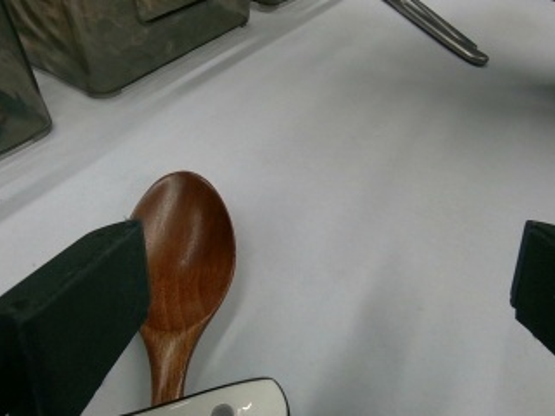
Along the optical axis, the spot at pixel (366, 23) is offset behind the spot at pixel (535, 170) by 4in.
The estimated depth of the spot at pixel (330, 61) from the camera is 11in.
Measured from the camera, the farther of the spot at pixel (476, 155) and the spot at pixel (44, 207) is the spot at pixel (476, 155).
